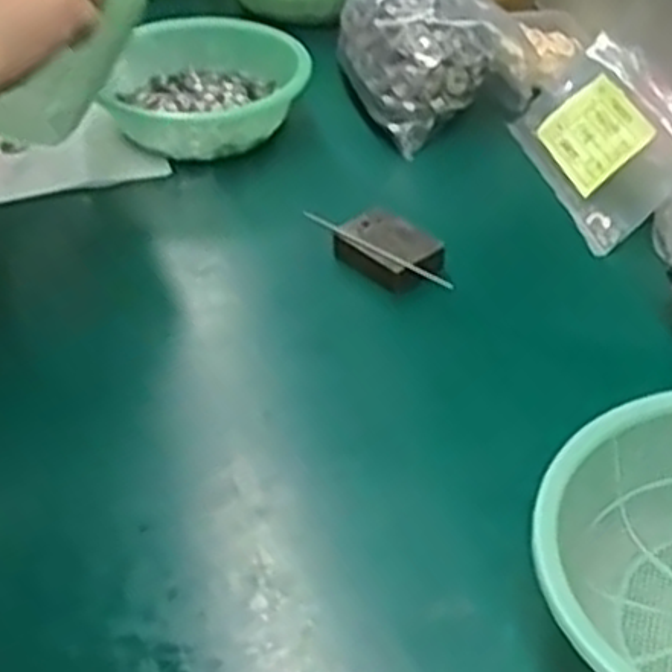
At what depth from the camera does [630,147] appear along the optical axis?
2.403 ft

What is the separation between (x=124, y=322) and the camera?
67.0 cm

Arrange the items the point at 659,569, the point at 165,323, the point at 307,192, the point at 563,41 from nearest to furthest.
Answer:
the point at 659,569
the point at 165,323
the point at 307,192
the point at 563,41

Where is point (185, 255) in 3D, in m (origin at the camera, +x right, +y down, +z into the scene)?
(-0.100, -0.054, 0.719)

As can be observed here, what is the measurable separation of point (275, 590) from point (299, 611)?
0.051 ft

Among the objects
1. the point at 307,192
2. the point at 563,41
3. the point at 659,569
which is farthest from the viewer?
the point at 563,41

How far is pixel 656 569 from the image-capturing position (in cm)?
49.6

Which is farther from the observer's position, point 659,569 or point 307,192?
point 307,192

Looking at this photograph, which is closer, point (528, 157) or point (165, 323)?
point (165, 323)

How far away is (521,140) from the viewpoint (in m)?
0.823

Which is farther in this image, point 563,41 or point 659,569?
point 563,41

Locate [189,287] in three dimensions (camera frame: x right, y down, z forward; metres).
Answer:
(-0.094, -0.031, 0.695)

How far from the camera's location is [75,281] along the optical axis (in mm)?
697

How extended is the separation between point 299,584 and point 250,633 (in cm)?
3.6

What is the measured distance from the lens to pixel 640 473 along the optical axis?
517 mm

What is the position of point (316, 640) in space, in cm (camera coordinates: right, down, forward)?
(-0.9, 13.9, 48.2)

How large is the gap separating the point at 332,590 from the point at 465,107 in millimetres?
458

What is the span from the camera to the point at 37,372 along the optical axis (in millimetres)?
660

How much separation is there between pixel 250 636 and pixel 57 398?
258mm

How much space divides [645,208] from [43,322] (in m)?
0.395

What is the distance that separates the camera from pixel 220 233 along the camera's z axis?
0.755 m

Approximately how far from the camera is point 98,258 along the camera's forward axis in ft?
2.341

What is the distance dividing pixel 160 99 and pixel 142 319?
0.807 ft
